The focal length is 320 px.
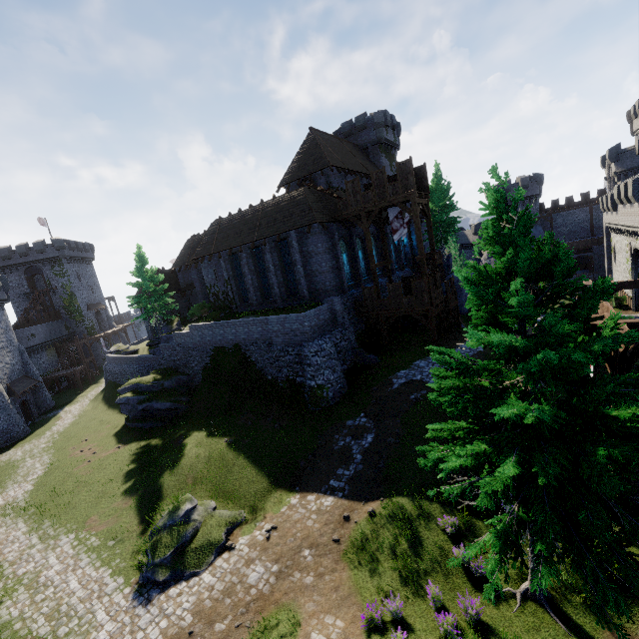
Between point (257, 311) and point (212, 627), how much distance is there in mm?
19314

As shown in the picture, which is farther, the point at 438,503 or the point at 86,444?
the point at 86,444

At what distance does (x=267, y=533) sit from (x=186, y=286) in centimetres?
3284

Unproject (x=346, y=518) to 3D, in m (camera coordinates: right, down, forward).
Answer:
(1.14, 8.28, 13.28)

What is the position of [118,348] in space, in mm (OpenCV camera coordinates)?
(-26526, 3883, 42125)

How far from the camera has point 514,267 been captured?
6902mm

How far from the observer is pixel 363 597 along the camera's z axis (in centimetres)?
1025

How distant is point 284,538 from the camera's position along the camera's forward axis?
13242 millimetres

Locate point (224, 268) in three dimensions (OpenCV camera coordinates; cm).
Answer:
(-909, -490, 3045)

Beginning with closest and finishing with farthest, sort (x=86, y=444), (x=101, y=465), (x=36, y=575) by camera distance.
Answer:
(x=36, y=575)
(x=101, y=465)
(x=86, y=444)

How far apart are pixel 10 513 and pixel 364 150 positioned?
1975 inches

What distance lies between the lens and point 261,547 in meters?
13.2

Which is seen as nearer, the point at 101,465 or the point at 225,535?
the point at 225,535

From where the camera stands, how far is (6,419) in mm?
31516

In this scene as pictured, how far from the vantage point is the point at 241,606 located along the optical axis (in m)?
11.1

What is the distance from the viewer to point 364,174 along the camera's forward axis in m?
37.7

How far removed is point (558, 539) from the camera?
5996 mm

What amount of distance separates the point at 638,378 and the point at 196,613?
14834mm

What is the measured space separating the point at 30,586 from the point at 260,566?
10605mm

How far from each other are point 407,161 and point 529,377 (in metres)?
19.1

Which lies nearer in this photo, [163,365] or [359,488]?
[359,488]

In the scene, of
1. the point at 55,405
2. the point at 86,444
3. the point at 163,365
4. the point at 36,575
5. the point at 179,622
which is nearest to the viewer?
the point at 179,622

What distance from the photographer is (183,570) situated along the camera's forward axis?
42.2 ft
